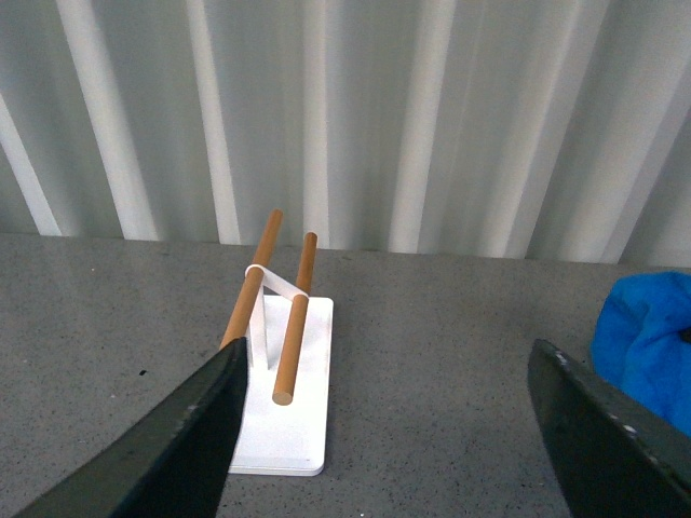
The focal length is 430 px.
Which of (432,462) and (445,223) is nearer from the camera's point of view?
(432,462)

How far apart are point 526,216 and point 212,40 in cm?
50.8

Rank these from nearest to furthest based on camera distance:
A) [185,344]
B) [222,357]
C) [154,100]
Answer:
[222,357] → [185,344] → [154,100]

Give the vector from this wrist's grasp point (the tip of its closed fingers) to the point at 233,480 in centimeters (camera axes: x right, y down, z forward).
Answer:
(-10.3, 16.0, 25.9)

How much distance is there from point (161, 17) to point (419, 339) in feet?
1.697

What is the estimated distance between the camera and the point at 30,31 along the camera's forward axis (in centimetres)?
55.4

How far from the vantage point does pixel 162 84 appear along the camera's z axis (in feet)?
1.926

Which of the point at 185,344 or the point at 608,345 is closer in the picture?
the point at 608,345

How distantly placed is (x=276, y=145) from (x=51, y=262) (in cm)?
37.9

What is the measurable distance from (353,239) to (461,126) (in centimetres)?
23.7

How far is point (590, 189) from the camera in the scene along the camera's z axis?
65.7 cm

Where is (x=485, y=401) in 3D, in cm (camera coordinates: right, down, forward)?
(14.6, 14.2, 44.7)

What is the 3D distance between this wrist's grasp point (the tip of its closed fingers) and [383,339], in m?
0.429

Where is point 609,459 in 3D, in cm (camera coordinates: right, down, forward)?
(4.5, 3.3, 7.3)

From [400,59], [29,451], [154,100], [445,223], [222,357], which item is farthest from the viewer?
[445,223]

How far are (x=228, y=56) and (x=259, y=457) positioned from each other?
47.3cm

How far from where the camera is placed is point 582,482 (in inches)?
3.17

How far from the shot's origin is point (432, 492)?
0.361 metres

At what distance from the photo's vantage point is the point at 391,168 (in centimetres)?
63.8

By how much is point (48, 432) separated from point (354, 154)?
0.483 m

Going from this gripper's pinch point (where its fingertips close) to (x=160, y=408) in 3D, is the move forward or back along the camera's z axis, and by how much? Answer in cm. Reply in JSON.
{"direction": "back", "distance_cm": 2.8}

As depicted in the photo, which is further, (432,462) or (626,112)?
(626,112)

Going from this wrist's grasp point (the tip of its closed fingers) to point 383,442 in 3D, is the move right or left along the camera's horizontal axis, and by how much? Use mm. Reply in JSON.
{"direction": "right", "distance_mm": 27}

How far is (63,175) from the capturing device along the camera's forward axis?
2.173 feet

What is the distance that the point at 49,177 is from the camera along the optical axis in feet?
2.122

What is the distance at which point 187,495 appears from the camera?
7.1cm

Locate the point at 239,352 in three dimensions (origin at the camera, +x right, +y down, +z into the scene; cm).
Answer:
(-2.3, 1.9, 9.3)
